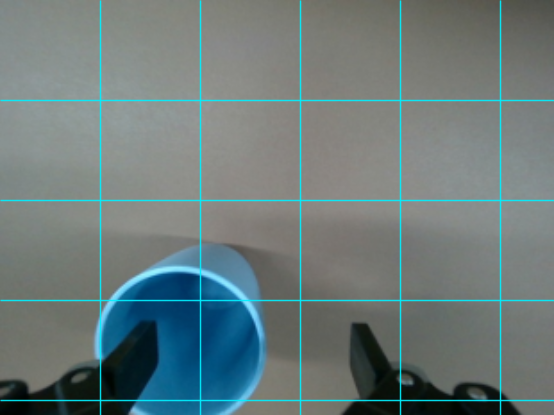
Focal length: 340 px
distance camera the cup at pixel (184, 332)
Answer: The camera is 0.224 m from the cup at pixel (184, 332).
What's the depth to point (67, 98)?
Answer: Looks like 0.240 m.
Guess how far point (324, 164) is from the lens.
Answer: Approximately 0.251 m.
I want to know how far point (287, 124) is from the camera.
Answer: It's about 0.247 m away.
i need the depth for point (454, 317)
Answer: Estimated at 0.268 m.
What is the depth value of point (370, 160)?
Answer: 0.252 m from the camera.
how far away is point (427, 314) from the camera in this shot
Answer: 0.267 m or so.
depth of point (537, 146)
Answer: About 0.255 m.
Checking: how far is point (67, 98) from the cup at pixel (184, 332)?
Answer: 0.187 m or so.
